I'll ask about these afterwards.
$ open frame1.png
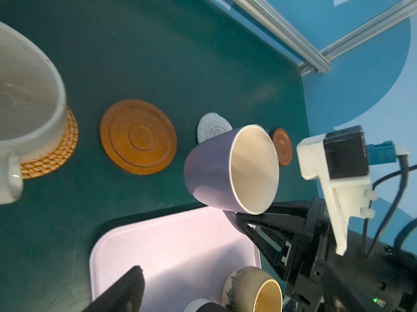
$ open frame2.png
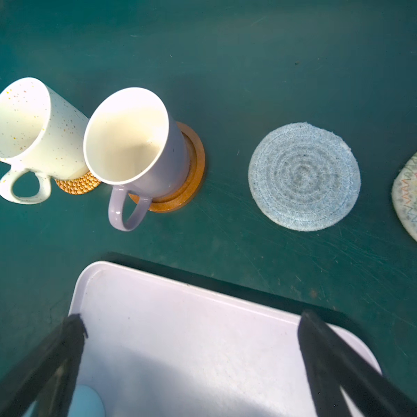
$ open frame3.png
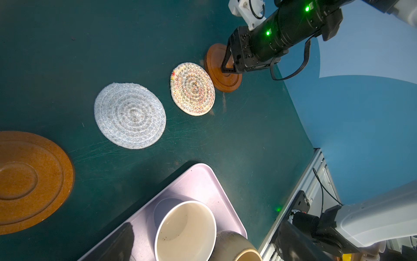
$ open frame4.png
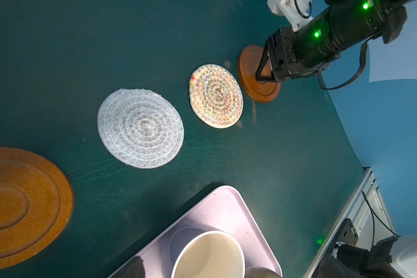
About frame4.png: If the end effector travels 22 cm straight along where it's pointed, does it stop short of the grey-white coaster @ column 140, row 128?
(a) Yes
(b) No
(b)
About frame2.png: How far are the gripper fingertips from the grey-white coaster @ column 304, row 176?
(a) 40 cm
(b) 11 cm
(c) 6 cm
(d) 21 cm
(d)
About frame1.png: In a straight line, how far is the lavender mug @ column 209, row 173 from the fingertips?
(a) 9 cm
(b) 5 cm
(a)
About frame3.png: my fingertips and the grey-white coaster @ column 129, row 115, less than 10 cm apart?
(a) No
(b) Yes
(a)
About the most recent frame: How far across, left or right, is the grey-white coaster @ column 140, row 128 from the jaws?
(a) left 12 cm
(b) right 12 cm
(a)
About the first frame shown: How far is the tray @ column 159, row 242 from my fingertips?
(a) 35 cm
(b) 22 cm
(b)
